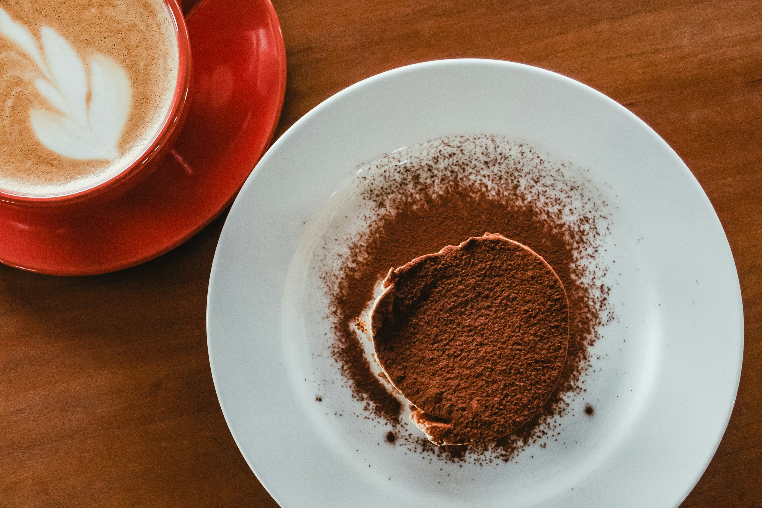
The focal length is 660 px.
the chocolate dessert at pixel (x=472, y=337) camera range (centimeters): 25.0
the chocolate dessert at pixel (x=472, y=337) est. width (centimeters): 8.2
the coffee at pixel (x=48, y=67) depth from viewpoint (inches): 8.9
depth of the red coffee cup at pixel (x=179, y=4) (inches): 8.7
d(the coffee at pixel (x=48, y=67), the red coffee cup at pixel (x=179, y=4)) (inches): 2.0
